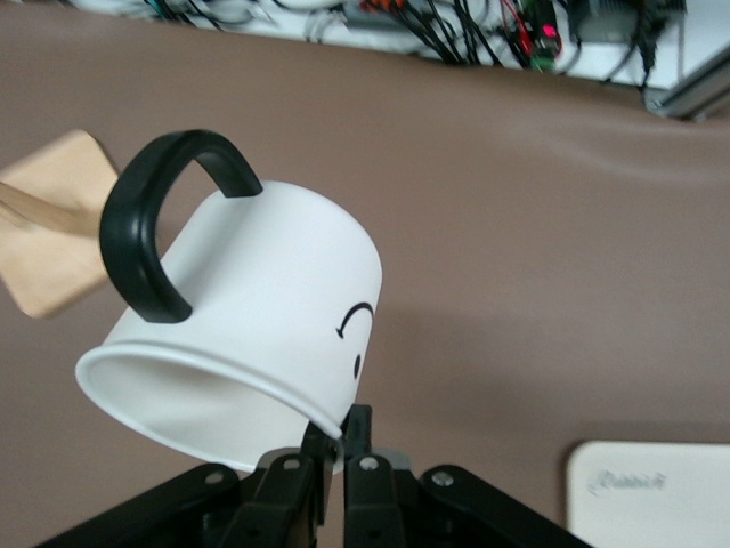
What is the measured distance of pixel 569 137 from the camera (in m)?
0.546

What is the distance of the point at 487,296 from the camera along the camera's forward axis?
20.34 inches

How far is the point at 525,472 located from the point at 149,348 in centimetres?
48.7

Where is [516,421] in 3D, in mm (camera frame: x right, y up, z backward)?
(168, -162, -501)

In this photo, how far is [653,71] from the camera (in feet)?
1.831

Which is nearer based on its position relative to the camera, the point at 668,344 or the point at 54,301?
the point at 54,301

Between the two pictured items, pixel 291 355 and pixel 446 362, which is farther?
pixel 446 362

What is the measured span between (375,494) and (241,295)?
66mm

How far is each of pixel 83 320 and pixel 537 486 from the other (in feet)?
1.772

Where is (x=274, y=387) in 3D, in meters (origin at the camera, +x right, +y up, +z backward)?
(-0.026, -0.029, -0.120)

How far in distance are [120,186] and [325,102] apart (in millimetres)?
463

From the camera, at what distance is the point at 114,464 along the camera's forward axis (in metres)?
0.470

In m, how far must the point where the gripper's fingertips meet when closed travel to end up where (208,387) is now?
0.057

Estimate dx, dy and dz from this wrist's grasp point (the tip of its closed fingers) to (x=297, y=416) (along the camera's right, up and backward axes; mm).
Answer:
(-19, 6, -17)

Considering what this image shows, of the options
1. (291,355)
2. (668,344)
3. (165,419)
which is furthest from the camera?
(668,344)

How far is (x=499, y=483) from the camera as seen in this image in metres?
0.491

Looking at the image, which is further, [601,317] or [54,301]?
[601,317]

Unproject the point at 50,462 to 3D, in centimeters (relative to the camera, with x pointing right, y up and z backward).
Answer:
(-33.9, -19.6, -46.7)

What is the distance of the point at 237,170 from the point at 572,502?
0.522m

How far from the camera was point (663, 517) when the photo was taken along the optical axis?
1.626ft

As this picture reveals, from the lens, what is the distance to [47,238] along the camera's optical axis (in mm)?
488

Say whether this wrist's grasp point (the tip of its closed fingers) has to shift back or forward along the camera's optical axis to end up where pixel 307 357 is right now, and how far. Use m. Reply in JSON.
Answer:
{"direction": "back", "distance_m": 0.034}

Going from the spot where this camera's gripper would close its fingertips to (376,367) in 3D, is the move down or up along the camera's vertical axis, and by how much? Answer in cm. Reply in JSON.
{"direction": "down", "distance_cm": 3.7}

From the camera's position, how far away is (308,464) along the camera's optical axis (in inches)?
4.68

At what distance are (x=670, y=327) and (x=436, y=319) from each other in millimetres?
284

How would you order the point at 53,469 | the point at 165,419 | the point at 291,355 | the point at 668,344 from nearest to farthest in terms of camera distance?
the point at 291,355, the point at 165,419, the point at 53,469, the point at 668,344

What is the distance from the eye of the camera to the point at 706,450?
0.508 meters
